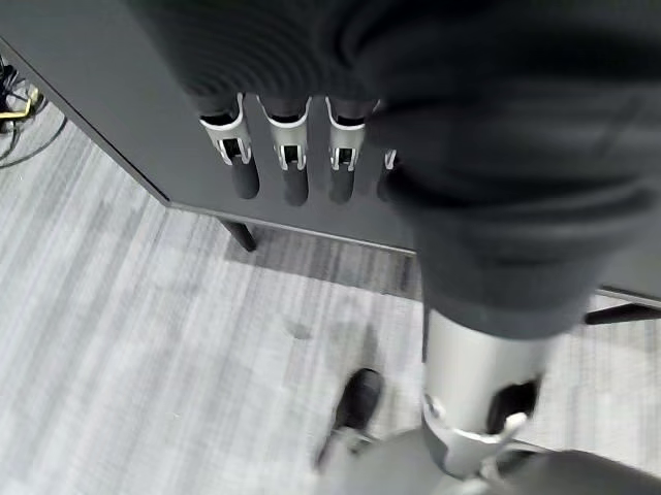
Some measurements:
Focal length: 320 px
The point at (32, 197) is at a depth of 0.75 metres.
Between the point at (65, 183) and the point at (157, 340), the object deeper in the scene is the point at (65, 183).
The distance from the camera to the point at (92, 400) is 0.61 metres.
